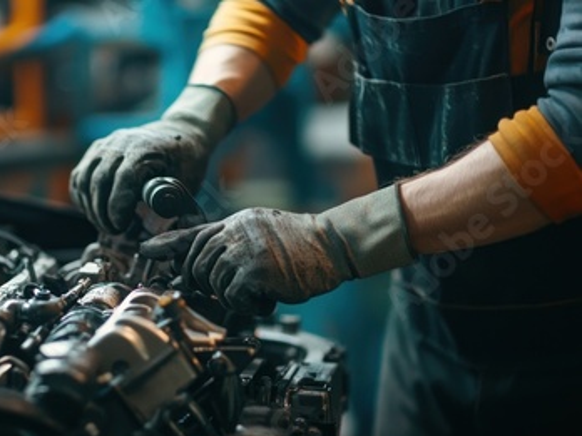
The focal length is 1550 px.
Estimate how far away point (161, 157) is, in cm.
151.6
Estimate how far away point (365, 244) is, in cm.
134.4
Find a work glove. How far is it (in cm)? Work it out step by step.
Position in the image: (286, 253)
Endpoints: (146, 256), (407, 236)
Span in the image = √((407 − 146)² + (256 − 236)²) = 262 px
Actual span ≈ 22.6 cm
Distance from the camera = focal length × actual span ÷ span in the image = 1550 × 22.6 ÷ 262 = 133.7 cm
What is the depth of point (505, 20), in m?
1.44
